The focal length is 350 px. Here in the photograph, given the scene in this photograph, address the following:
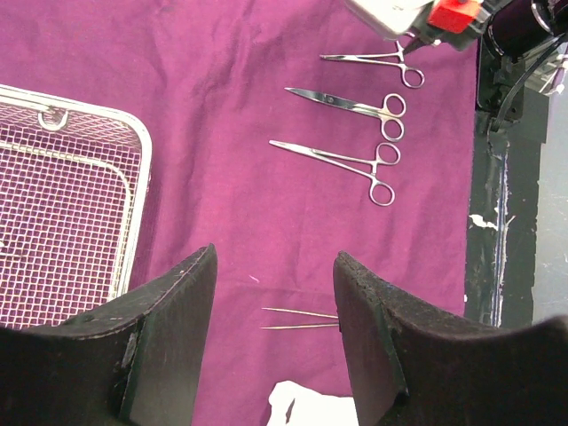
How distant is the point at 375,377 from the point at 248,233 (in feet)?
0.775

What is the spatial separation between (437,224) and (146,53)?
13.09 inches

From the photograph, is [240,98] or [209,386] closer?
[209,386]

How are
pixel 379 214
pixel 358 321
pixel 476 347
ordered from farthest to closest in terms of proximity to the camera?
pixel 379 214 → pixel 358 321 → pixel 476 347

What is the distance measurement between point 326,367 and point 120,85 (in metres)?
0.313

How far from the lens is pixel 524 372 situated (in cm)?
4.0

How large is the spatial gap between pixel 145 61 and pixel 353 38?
214 millimetres

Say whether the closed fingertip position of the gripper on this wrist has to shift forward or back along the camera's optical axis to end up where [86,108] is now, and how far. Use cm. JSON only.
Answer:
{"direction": "forward", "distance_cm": 7.7}

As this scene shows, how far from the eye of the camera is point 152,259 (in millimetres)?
288

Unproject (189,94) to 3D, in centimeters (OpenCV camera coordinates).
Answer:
(-7.9, -10.9, 31.2)

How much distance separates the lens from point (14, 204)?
26.9cm

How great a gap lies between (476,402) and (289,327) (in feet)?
0.911

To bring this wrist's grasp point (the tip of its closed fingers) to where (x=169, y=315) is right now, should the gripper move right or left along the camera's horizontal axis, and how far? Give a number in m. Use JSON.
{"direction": "left", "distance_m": 0.026}

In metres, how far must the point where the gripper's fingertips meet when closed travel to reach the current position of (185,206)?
0.172

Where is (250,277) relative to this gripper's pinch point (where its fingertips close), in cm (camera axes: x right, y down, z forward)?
(-2.2, 3.7, 16.3)

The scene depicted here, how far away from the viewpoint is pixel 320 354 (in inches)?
12.70

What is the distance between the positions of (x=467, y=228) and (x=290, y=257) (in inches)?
8.25

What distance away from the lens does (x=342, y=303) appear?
132 mm

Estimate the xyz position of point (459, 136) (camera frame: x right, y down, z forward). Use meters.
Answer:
(0.205, -0.089, 0.390)

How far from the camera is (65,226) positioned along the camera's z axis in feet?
0.907

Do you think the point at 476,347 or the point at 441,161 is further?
the point at 441,161

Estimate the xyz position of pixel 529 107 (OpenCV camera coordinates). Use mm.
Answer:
(313, -134, 427)

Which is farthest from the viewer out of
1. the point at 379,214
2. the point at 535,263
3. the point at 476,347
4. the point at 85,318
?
the point at 535,263

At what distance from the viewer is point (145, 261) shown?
28.6 cm

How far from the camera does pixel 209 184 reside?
310 mm

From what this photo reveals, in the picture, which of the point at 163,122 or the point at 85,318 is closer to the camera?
the point at 85,318

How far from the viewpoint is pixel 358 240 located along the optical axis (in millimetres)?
345
